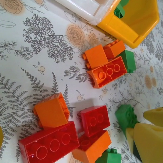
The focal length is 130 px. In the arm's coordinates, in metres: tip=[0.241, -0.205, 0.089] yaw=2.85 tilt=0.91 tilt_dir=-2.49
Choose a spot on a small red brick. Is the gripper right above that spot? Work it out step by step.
Small red brick: pixel (94, 119)
Spot straight below the gripper: (27, 124)
Gap right in the picture: about 0.089 m
Gap up in the picture: about 0.004 m
Picture right, in the arm's axes = (cos(yaw), sin(yaw)) = (cos(2.85), sin(2.85)) = (-0.958, 0.287)
Picture up, in the arm's axes = (-sin(yaw), cos(yaw)) = (-0.287, -0.958)
Move = gap right * picture right + gap up * picture up = 0.089 * (-0.958, 0.287) + 0.004 * (-0.287, -0.958) = (-0.086, 0.022) m
Target = tip + move = (0.241, -0.205) + (-0.086, 0.022) = (0.155, -0.183) m
Length of the move = sqrt((-0.086)^2 + 0.022^2) = 0.089 m
Lined up (within 0.02 m)? 0.089 >= 0.02, so no
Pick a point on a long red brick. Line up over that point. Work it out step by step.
Long red brick: pixel (48, 144)
Spot straight below the gripper: (27, 124)
Gap right in the picture: about 0.016 m
Gap up in the picture: about -0.021 m
Picture right, in the arm's axes = (cos(yaw), sin(yaw)) = (cos(2.85), sin(2.85)) = (-0.958, 0.287)
Picture up, in the arm's axes = (-sin(yaw), cos(yaw)) = (-0.287, -0.958)
Move = gap right * picture right + gap up * picture up = 0.016 * (-0.958, 0.287) + (-0.021) * (-0.287, -0.958) = (-0.009, 0.025) m
Target = tip + move = (0.241, -0.205) + (-0.009, 0.025) = (0.232, -0.180) m
Length of the move = sqrt((-0.009)^2 + 0.025^2) = 0.027 m
Lined up before the move (within 0.02 m)? 0.027 >= 0.02, so no
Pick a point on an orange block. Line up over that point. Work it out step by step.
Orange block: pixel (52, 112)
Spot straight below the gripper: (27, 124)
Gap right in the picture: about 0.018 m
Gap up in the picture: about 0.014 m
Picture right, in the arm's axes = (cos(yaw), sin(yaw)) = (cos(2.85), sin(2.85)) = (-0.958, 0.287)
Picture up, in the arm's axes = (-sin(yaw), cos(yaw)) = (-0.287, -0.958)
Move = gap right * picture right + gap up * picture up = 0.018 * (-0.958, 0.287) + 0.014 * (-0.287, -0.958) = (-0.021, -0.008) m
Target = tip + move = (0.241, -0.205) + (-0.021, -0.008) = (0.220, -0.213) m
Length of the move = sqrt((-0.021)^2 + (-0.008)^2) = 0.022 m
Lined up before the move (within 0.02 m)? 0.022 >= 0.02, so no
